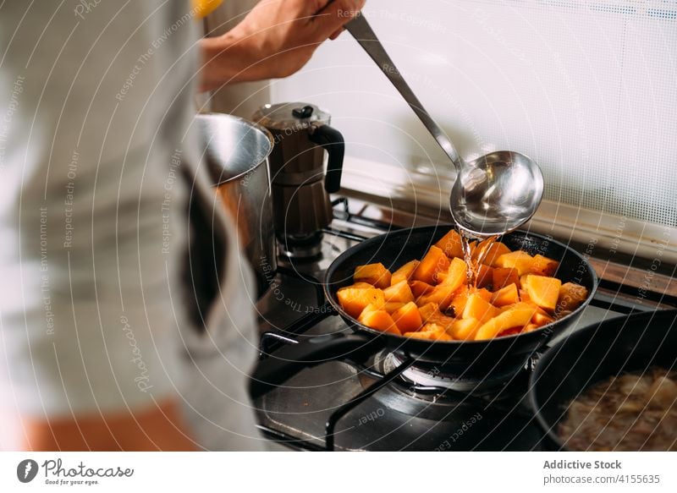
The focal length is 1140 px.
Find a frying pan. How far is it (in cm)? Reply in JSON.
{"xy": [421, 348], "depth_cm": 99.3}
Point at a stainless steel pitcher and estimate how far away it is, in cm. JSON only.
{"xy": [243, 186], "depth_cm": 108.3}
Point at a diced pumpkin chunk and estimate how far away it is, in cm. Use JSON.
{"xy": [506, 320], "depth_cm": 101.1}
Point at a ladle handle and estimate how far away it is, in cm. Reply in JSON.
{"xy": [399, 82], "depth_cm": 113.8}
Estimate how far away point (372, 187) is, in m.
1.348
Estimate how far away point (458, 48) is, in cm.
122.3
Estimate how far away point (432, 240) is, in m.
1.166
